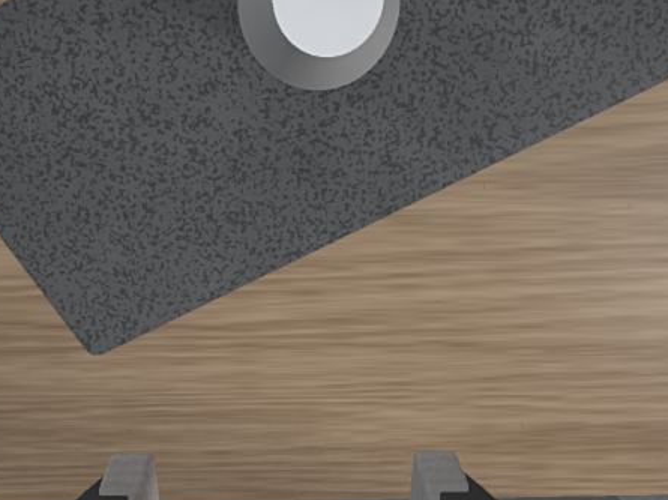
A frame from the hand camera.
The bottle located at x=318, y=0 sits 15.8 cm from the camera.
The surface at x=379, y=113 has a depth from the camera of 33.6 cm.
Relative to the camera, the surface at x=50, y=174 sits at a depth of 33.3 cm.
